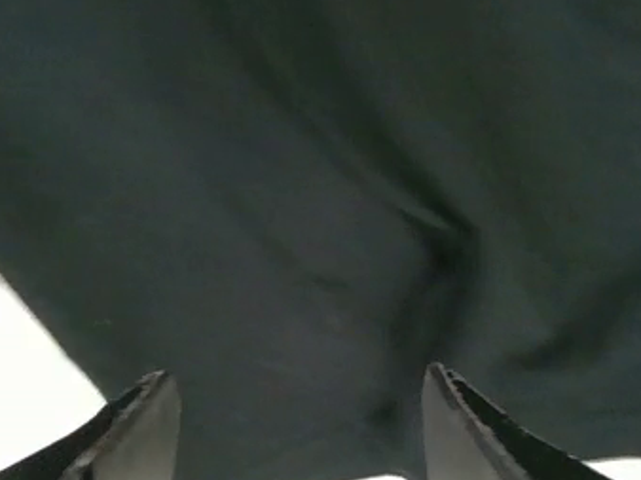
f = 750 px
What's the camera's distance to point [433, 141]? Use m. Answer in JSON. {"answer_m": 0.204}
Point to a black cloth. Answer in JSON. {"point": [313, 118]}
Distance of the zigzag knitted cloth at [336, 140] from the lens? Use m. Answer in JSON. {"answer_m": null}
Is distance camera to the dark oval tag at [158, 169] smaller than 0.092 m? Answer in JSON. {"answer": null}
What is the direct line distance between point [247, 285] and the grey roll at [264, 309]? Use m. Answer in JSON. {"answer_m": null}
